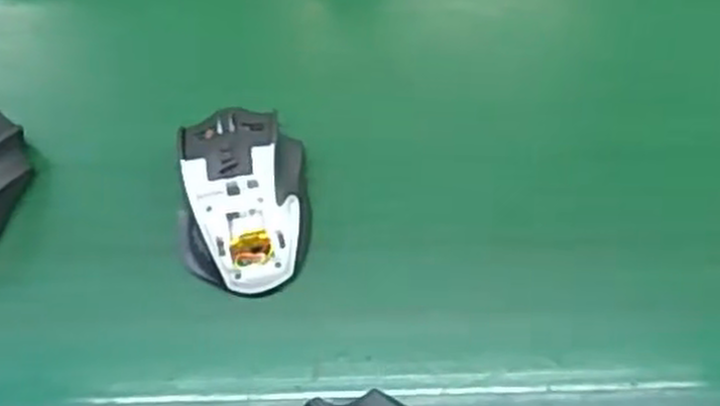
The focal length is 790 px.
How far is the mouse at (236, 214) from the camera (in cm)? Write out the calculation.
Edges: (243, 108), (243, 296)
Real span ≈ 10.8 cm
Span in the image = 296 - 108 = 188 px
Depth = focal length × real span / span in the image = 790 × 10.8 / 188 = 45.4 cm
